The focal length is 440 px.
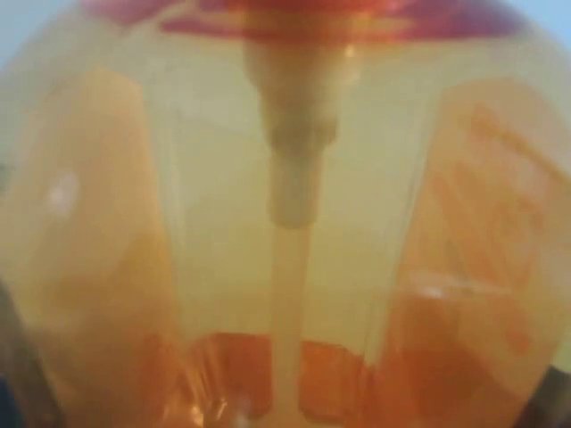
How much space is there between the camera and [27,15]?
0.402 meters

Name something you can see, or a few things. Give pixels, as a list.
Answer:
- translucent orange bottle (285,224)
